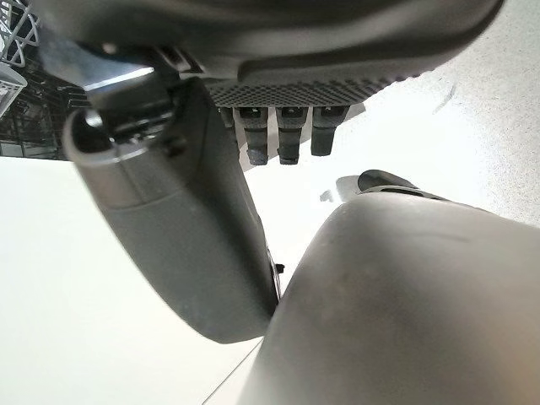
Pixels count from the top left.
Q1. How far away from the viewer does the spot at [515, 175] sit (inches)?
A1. 20.3

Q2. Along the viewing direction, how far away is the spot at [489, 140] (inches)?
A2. 20.7

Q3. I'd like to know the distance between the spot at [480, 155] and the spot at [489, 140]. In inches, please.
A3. 1.3

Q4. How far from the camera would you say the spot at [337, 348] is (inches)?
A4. 2.6

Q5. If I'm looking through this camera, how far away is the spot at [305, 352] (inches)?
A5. 2.7

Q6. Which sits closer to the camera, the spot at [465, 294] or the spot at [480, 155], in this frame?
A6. spot at [465, 294]

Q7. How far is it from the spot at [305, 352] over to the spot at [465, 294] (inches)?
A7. 1.8

